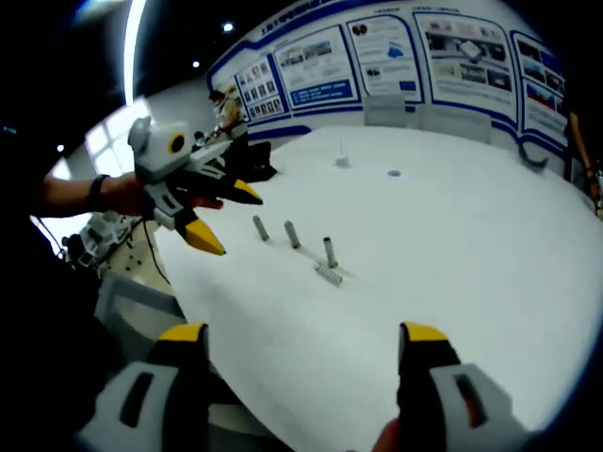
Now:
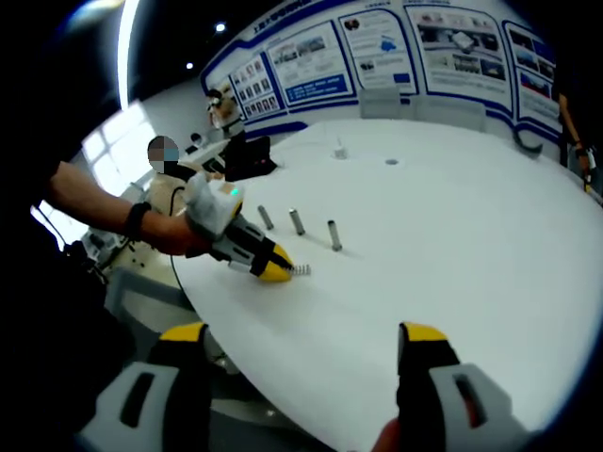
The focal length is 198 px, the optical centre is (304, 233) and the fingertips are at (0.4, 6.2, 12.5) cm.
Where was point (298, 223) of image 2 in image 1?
[293, 236]
